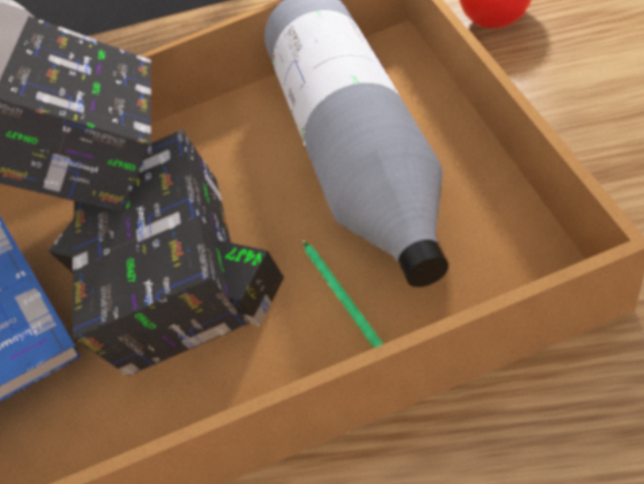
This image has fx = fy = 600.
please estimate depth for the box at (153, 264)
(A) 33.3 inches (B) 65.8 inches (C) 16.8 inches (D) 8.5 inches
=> C
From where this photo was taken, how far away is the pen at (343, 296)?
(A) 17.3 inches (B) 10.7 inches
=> A
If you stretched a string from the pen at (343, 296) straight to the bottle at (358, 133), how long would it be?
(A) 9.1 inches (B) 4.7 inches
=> B
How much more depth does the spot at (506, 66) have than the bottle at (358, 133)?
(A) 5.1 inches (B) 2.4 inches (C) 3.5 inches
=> A
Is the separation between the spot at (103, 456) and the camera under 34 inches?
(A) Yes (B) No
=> A
